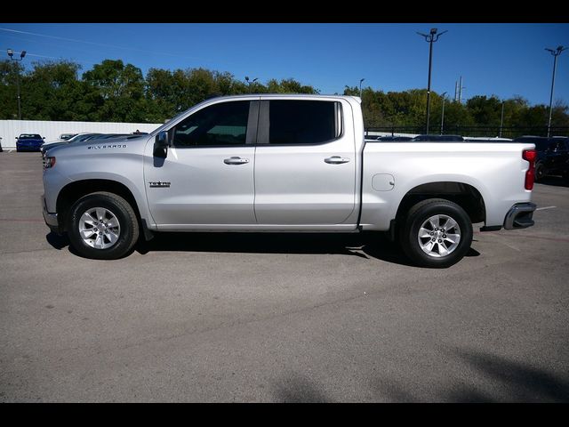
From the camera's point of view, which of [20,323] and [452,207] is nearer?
[20,323]

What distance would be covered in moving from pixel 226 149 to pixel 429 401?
3843 mm

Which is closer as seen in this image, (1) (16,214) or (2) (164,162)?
(2) (164,162)

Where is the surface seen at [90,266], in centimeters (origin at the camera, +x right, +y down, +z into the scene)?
(-241, 66, 590)

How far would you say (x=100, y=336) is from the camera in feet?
12.8

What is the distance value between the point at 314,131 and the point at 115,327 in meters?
3.28

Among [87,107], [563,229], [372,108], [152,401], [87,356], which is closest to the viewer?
[152,401]

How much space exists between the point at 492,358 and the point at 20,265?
5.43 meters

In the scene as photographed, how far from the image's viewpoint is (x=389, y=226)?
5.95 meters

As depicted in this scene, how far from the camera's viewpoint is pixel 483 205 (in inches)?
233

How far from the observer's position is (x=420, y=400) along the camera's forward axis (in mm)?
3002

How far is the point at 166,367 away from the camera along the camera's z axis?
340 centimetres

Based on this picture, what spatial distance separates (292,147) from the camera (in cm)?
583

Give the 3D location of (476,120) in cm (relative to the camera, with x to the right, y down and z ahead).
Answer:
(2914, -1413, 7231)

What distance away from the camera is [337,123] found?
5.93 m

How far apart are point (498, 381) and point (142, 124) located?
191 ft

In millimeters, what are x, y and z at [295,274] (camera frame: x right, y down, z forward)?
(132, 722, 5641)

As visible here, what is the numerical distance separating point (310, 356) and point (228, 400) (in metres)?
0.82

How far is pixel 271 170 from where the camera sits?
19.1 feet

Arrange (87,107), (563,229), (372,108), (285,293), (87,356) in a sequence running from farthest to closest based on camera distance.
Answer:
(372,108), (87,107), (563,229), (285,293), (87,356)

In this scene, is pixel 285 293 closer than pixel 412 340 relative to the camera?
No

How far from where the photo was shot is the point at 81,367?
3393 millimetres

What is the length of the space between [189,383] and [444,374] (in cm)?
176
